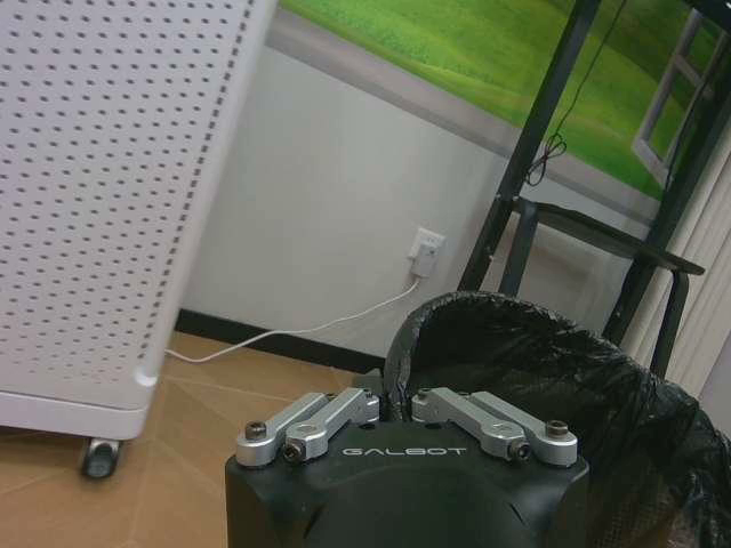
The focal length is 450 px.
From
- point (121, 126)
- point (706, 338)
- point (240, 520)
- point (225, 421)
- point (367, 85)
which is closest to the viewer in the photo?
point (240, 520)

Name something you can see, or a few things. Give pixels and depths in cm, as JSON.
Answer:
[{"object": "bin", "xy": [547, 377], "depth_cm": 29.0}]

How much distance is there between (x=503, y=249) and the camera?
1.287 m

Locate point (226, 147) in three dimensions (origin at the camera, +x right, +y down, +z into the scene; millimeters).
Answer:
(-170, -160, 542)

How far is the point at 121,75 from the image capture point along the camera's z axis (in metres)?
0.463

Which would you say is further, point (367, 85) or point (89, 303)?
point (367, 85)

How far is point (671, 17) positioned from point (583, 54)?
298mm

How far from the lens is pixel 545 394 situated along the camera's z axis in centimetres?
28.8

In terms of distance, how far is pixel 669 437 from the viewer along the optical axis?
10.18 inches

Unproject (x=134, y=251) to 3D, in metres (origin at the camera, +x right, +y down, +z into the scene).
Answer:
(-0.268, -0.033, 0.514)

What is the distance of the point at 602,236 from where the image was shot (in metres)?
1.047

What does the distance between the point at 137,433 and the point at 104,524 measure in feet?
0.356

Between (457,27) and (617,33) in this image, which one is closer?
(457,27)

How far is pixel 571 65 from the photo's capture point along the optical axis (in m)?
1.060

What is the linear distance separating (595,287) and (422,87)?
2.757ft

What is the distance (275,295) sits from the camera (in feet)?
3.716

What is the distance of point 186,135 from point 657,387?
0.496m

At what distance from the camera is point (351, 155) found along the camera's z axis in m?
1.091
